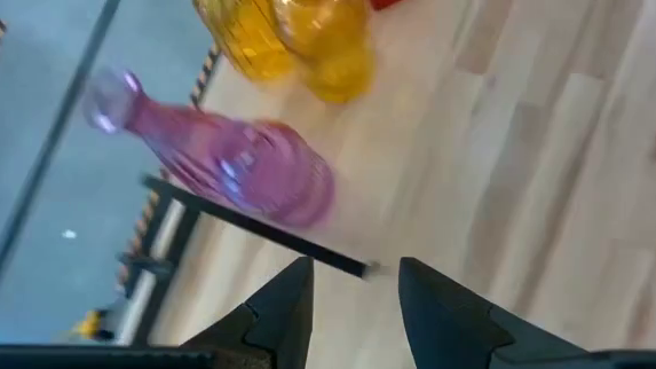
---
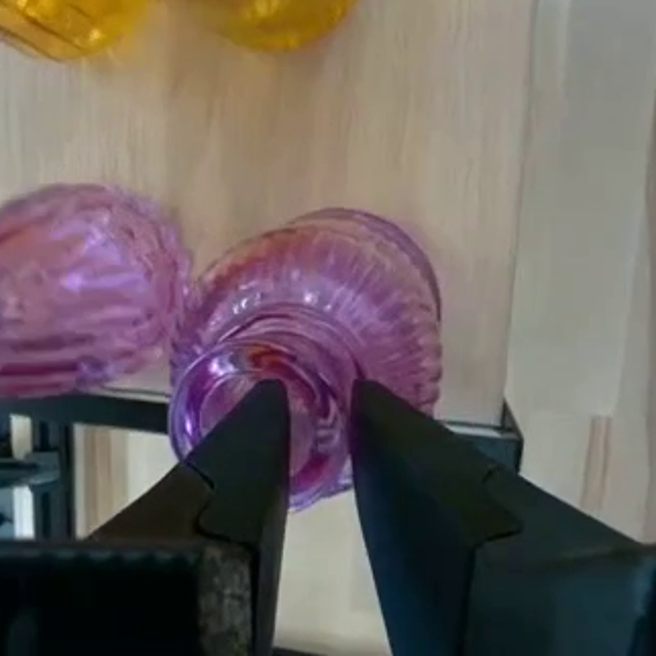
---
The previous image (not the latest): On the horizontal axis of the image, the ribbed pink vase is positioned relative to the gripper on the left.
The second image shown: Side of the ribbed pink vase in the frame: left.
